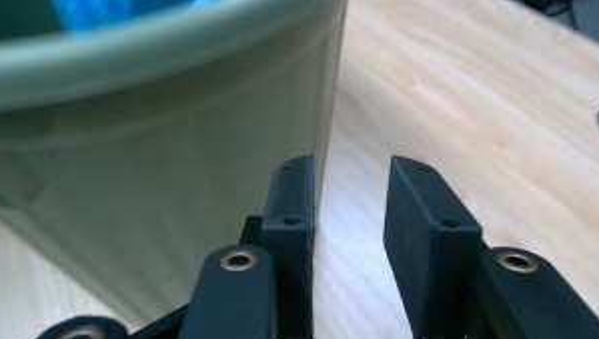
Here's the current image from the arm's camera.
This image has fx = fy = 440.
| the spot at pixel (299, 327) camera depth (millimetres) | 78 |
| the spot at pixel (581, 165) or the spot at pixel (307, 335) in front | spot at pixel (307, 335) |
| line length the spot at pixel (533, 299) to the spot at pixel (503, 39) (millimetres) | 437 |
| depth gap the spot at pixel (443, 117) vs the spot at pixel (403, 271) (millimetres) | 269 |
| the spot at pixel (533, 299) depth (millimetres) | 61 |
| the spot at pixel (503, 39) depth from viewpoint (millimetres) | 433 |
